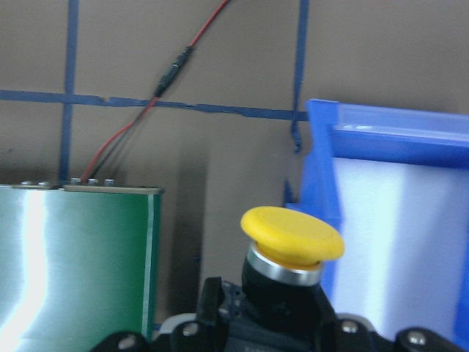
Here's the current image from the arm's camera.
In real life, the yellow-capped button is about 0.042 m long.
